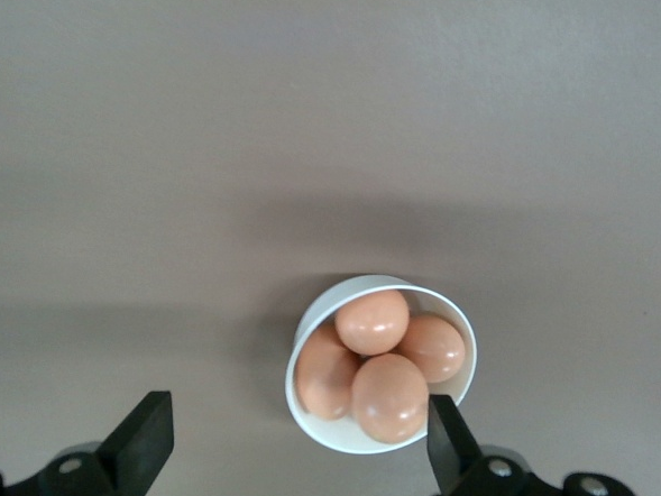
does the camera sit more than 43 centimeters from the surface at 630,51
Return a boolean.
Answer:
false
How far from the camera would you say the surface at 570,202 is?
Answer:
30.1 centimeters
How far is it from the white bowl at 319,311 over to the surface at 256,325?
Answer:
5.3 centimeters
The surface at 256,325 vs the surface at 409,462, which is nearer the lens?
Answer:
the surface at 256,325
Please report the distance between the lens and the white bowl at 319,311.
Answer:
25.6 centimeters
